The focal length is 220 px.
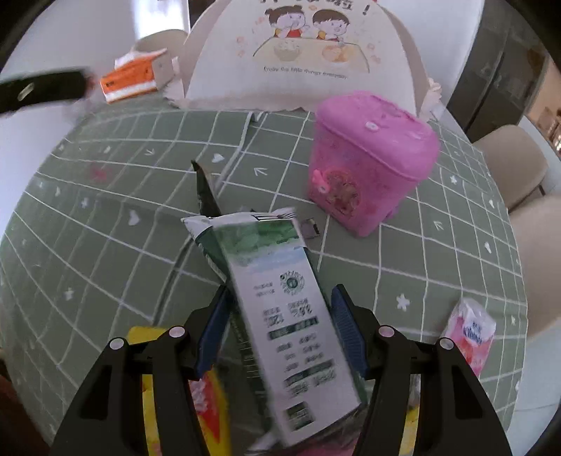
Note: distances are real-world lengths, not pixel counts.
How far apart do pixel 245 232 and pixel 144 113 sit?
0.286m

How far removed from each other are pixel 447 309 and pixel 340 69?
0.320 meters

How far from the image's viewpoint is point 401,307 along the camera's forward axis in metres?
0.148

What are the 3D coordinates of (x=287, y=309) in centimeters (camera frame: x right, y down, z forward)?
(0.3, 4.0, 11.2)

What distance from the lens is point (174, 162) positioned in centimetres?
20.9

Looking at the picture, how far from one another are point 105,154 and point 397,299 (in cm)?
39.4

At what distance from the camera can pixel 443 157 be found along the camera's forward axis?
0.254 meters

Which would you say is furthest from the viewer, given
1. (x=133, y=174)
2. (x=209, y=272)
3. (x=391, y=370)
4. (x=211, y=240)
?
(x=133, y=174)

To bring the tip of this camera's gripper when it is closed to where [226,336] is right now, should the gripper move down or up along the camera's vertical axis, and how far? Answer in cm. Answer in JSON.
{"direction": "down", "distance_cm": 3.3}

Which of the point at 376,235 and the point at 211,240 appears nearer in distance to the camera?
the point at 211,240

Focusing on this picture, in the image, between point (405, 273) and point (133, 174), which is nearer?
point (405, 273)

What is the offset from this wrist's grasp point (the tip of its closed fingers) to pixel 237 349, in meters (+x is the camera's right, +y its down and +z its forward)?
(-0.031, 0.041, 0.001)

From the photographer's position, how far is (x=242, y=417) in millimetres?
106

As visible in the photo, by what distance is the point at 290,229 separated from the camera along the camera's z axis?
0.135m

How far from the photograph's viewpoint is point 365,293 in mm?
153

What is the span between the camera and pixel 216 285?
0.494ft

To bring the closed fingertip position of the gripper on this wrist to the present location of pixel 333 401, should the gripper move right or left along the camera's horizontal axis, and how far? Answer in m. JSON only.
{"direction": "right", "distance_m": 0.028}

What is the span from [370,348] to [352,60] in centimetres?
33.6

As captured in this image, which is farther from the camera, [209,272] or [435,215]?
[435,215]

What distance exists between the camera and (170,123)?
9.15 inches

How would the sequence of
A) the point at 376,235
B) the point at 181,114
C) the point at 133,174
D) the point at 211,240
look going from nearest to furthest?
the point at 211,240 → the point at 376,235 → the point at 133,174 → the point at 181,114

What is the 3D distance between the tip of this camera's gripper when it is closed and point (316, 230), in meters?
0.068

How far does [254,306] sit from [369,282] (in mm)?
96

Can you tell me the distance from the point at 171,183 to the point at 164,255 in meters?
0.079

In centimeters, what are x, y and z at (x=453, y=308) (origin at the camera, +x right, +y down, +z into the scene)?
(15.6, 6.6, 14.1)

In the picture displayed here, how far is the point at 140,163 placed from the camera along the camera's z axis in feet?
0.684

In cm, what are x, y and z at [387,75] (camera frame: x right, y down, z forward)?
(15.4, -23.3, 22.2)
